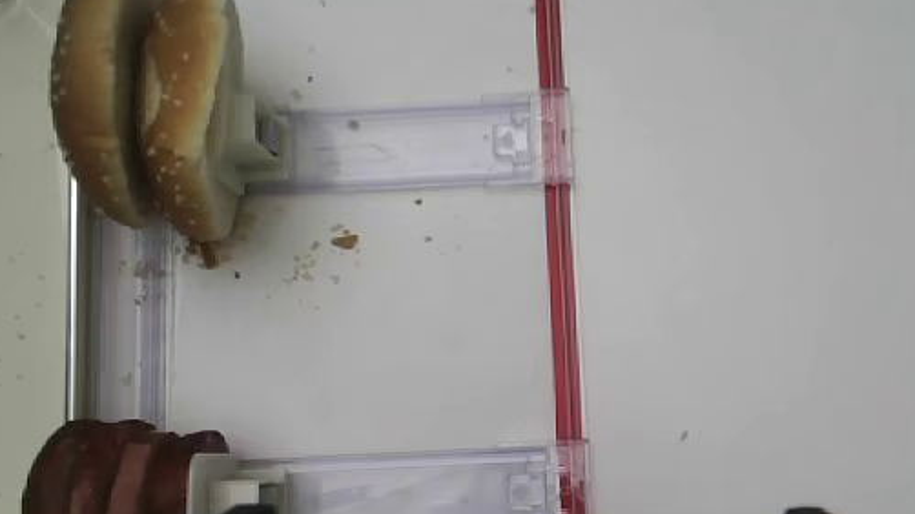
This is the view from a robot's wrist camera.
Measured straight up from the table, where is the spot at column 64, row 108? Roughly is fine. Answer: Measured up from the table, the spot at column 64, row 108 is at 9 centimeters.
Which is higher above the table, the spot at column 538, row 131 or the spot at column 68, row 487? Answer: Of the spot at column 538, row 131 and the spot at column 68, row 487, the spot at column 68, row 487 is higher.
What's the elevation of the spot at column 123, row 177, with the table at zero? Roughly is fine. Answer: Measured up from the table, the spot at column 123, row 177 is at 7 centimeters.
